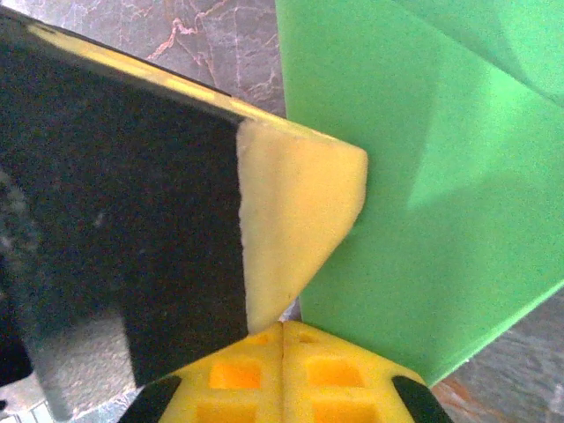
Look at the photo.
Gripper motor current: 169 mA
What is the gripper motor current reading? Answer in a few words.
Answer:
169 mA
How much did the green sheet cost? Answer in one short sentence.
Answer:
The photo can't tell me what the green sheet cost.
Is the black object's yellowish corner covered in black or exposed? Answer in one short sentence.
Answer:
The yellowish corner is exposed.
Quick one: depth of the green paper @ 441,176 in cm?
Answer:
~6.7 centimeters
Assess if the surface at 12,209 is at a larger distance from the camera than the surface at 370,186.
Answer:
no
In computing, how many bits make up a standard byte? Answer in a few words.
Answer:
Eight bits
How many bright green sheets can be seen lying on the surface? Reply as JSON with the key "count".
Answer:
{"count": 1}
